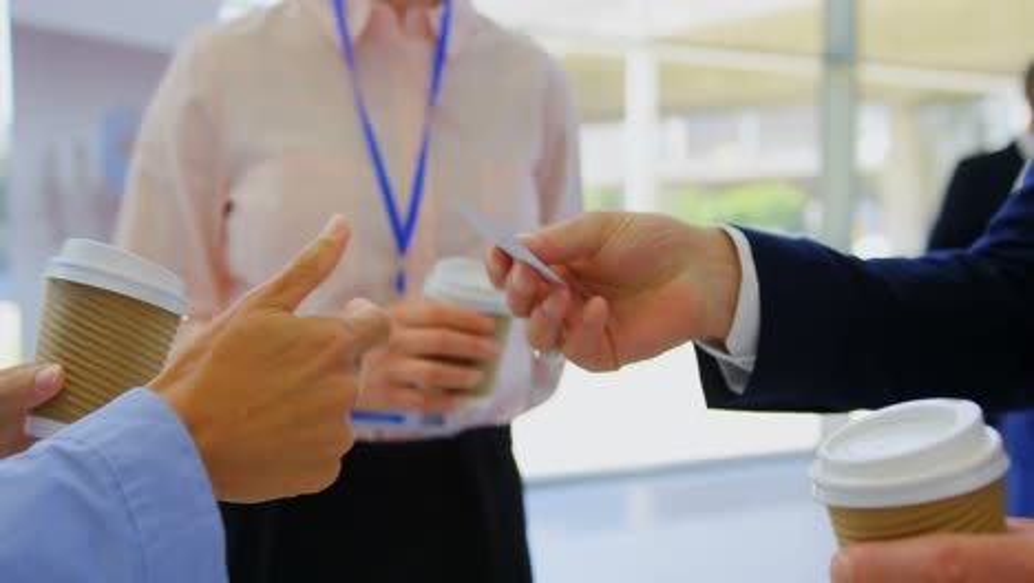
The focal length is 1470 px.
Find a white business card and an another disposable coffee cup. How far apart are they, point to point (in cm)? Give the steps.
White business card: pixel (504, 241), depth ≈ 80.5 cm
Another disposable coffee cup: pixel (102, 327), depth ≈ 79.6 cm
Difference in the image plane ≈ 22.2 cm
Depth difference = 80.5 − 79.6 = 0.9 cm
Straight-line distance = √(difference in the image plane² + depth difference²) = √(22.2² + 0.9²) = 22.2 cm
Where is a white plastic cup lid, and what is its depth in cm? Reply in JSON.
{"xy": [909, 456], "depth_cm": 65.0}
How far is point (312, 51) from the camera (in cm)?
108.5
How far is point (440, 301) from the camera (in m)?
0.99
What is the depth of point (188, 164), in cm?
103.8
